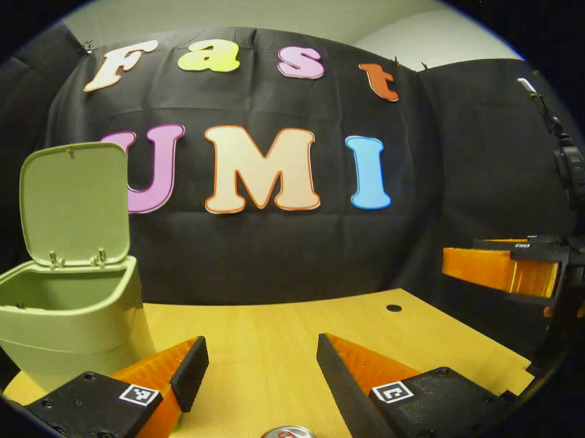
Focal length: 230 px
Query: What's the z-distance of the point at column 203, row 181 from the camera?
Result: approx. 60.7 cm
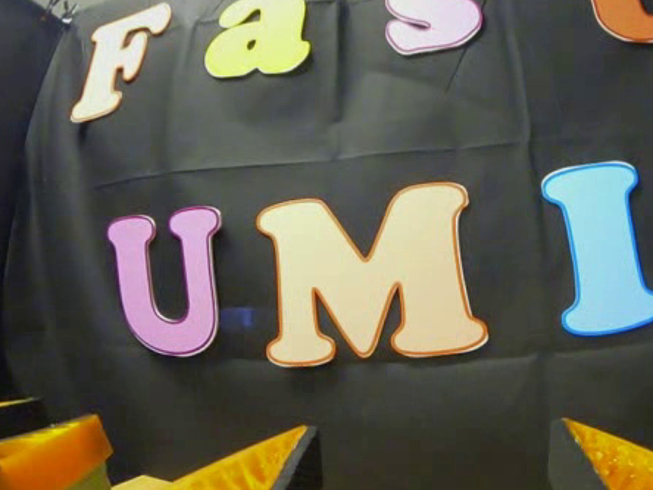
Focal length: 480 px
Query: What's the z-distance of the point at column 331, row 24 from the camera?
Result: approx. 83.2 cm
